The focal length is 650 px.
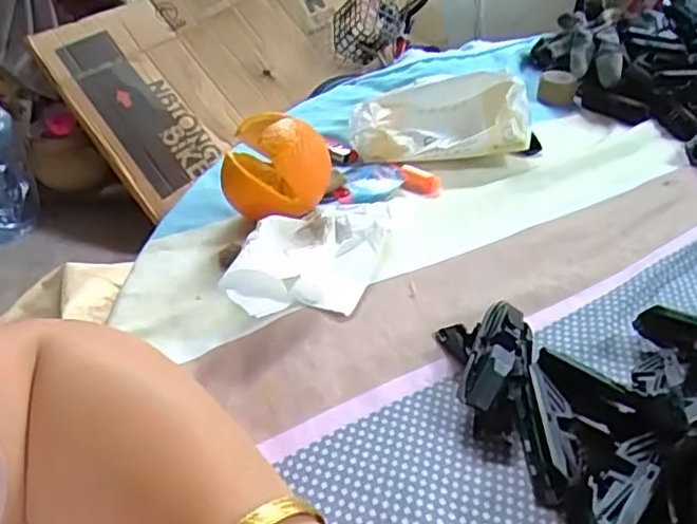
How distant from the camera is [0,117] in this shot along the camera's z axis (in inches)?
83.08

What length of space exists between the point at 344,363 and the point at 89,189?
6.980ft

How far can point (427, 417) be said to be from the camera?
1.046ft

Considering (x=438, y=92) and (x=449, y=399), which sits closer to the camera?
(x=449, y=399)

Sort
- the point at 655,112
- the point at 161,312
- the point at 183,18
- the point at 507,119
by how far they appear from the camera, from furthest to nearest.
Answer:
1. the point at 183,18
2. the point at 655,112
3. the point at 507,119
4. the point at 161,312

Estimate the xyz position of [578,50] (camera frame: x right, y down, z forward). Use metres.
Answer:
(0.236, -0.218, 0.666)

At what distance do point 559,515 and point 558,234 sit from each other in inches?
9.15

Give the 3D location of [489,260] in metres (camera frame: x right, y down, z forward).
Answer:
(0.094, -0.001, 0.432)

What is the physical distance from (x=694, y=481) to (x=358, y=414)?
5.76 inches

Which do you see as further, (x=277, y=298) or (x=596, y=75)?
(x=596, y=75)

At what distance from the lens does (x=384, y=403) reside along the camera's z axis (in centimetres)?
32.7

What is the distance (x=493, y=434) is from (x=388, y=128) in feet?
1.08

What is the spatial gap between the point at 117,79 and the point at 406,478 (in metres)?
2.15

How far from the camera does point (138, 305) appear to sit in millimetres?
409

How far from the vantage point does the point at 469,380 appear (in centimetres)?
31.8

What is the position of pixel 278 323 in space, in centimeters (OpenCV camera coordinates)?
(-4.0, 3.5, 36.9)

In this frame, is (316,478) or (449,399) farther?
(449,399)

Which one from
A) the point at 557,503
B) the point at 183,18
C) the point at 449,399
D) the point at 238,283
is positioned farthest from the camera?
the point at 183,18

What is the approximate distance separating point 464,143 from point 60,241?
1.99m

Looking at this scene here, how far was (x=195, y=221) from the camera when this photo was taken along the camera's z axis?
0.50 meters

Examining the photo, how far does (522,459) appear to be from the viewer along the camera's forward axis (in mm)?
297

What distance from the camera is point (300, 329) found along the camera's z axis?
1.203ft

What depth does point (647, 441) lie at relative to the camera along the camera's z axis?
272mm
